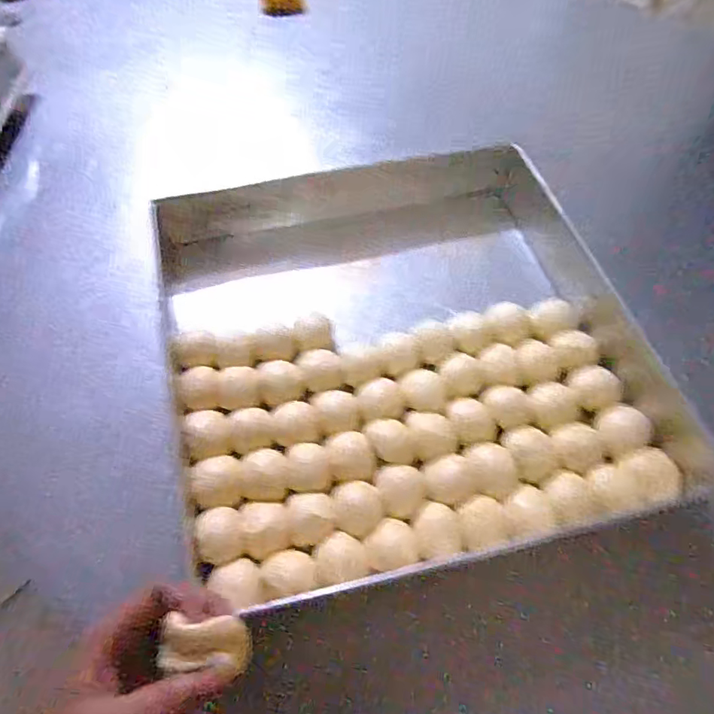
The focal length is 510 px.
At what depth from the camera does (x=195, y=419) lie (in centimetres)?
43.6

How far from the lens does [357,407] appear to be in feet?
1.551

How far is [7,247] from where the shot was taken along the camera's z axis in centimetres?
60.2

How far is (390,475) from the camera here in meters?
0.429

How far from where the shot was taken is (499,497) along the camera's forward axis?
42.5 centimetres

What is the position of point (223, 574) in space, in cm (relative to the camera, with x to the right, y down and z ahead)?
(-10.0, 16.5, 37.6)

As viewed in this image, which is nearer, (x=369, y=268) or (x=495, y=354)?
(x=495, y=354)

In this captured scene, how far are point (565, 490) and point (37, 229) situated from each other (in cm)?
67.1

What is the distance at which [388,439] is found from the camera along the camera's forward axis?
45.0cm

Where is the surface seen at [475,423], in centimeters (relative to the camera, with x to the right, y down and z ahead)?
(10.5, 6.0, 46.3)

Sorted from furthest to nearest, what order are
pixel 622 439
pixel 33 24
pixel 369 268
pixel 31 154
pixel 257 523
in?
pixel 33 24 → pixel 31 154 → pixel 369 268 → pixel 622 439 → pixel 257 523

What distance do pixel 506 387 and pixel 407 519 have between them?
0.155m

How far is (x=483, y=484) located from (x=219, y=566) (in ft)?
0.725

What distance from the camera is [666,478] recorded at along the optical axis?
1.399 feet

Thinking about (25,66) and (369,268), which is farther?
(25,66)

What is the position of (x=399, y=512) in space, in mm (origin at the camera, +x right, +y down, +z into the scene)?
(35, 128, 417)

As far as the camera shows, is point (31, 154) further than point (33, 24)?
No

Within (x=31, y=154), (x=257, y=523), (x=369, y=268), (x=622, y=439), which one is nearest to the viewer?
(x=257, y=523)

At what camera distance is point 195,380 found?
45.5 cm

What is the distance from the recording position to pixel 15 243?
61.0 centimetres

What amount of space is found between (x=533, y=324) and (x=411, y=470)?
0.644ft

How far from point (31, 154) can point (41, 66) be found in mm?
161

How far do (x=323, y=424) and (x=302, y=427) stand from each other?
1.9 centimetres
